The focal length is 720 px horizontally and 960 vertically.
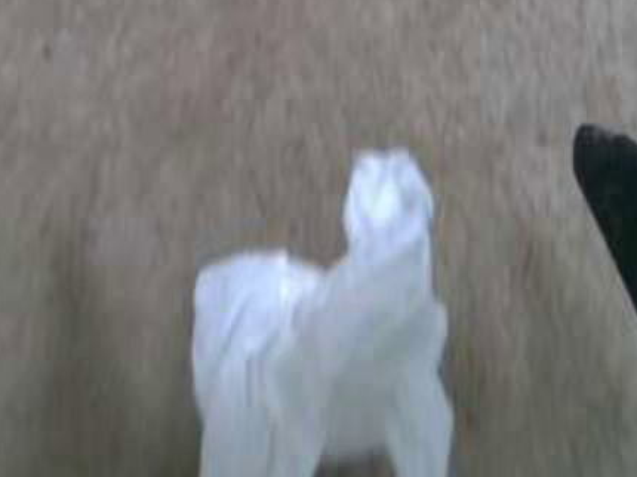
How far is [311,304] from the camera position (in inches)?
6.35

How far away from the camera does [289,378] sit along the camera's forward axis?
0.513 feet

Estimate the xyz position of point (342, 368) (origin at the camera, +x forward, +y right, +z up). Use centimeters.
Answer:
(15.9, 0.4, -2.0)

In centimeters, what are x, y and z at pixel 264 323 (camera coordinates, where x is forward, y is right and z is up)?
(16.0, -1.3, -1.4)

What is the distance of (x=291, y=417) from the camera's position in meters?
0.15

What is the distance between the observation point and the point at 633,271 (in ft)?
0.39

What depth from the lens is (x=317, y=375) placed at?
157 mm

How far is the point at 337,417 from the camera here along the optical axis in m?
0.16

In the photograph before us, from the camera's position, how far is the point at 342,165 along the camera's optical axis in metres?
0.17

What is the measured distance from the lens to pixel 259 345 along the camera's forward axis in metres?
0.16

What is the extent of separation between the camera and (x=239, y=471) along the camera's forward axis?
0.15m
